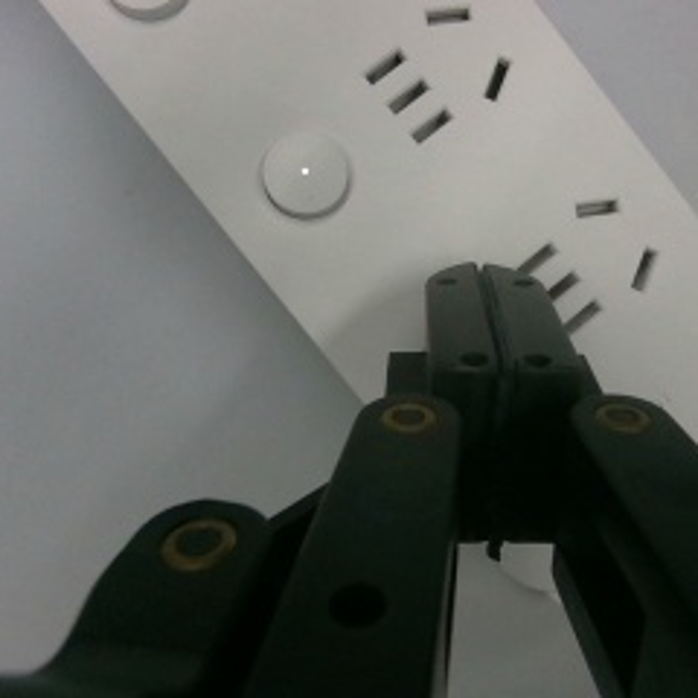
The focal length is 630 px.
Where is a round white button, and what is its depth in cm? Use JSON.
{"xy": [306, 173], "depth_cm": 10.5}
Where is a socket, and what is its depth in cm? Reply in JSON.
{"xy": [588, 263], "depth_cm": 11.1}
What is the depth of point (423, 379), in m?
0.09
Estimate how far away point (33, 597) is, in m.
0.13
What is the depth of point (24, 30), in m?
0.13
